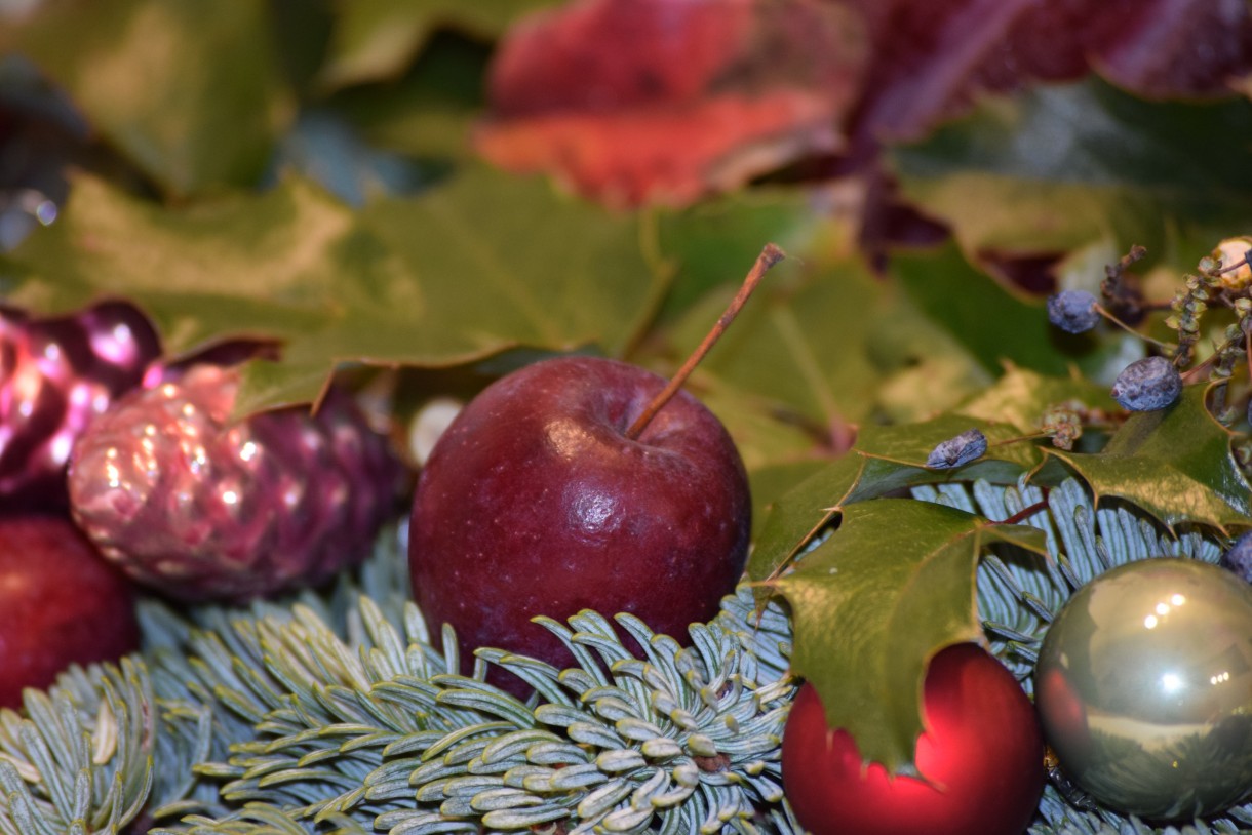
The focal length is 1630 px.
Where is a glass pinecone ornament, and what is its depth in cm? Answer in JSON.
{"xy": [229, 489], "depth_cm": 23.4}
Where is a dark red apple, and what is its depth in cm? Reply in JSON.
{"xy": [578, 507], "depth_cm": 20.7}
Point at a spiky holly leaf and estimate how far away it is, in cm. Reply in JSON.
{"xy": [881, 477], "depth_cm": 20.9}
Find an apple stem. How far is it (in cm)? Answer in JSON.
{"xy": [709, 340], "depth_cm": 21.3}
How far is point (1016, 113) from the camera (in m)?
0.277
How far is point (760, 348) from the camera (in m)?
0.295
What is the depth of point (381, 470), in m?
0.259
